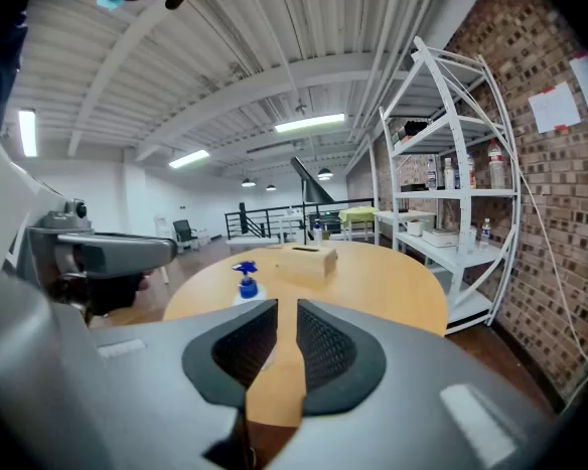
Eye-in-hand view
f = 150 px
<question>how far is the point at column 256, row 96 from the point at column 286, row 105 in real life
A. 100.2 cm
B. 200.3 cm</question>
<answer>A. 100.2 cm</answer>
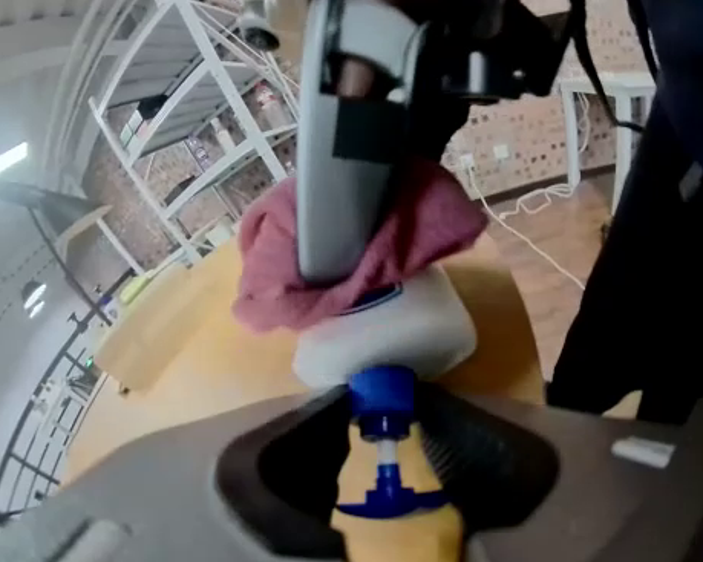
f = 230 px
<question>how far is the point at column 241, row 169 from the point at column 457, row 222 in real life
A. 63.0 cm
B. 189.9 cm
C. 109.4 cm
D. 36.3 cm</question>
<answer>B. 189.9 cm</answer>
